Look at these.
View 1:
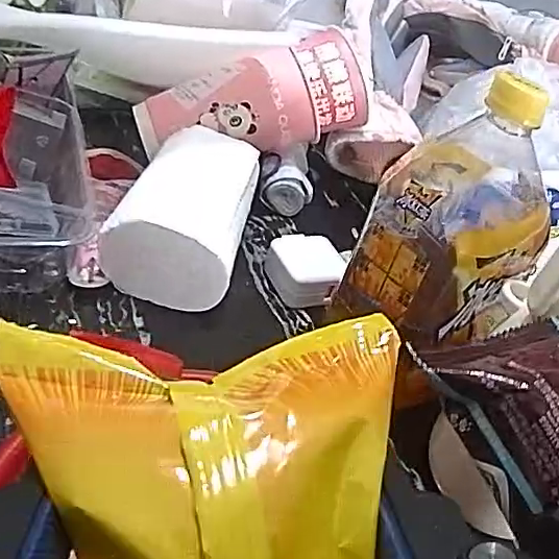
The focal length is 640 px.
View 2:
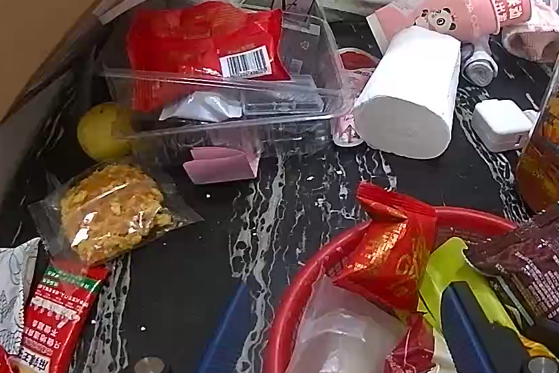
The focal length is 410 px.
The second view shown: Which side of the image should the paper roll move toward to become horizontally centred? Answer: left
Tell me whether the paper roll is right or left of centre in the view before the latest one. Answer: left
